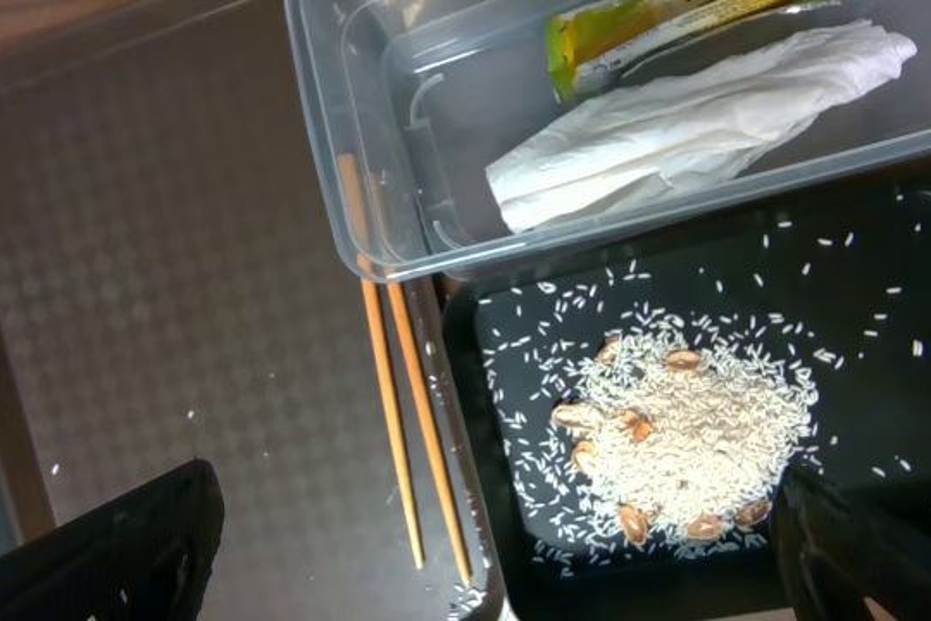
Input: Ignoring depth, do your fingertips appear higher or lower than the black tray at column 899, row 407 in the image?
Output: lower
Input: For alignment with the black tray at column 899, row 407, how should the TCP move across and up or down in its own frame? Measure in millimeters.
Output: right: 208 / down: 93
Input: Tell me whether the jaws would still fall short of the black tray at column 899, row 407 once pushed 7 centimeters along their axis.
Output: yep
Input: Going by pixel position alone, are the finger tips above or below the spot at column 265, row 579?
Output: above
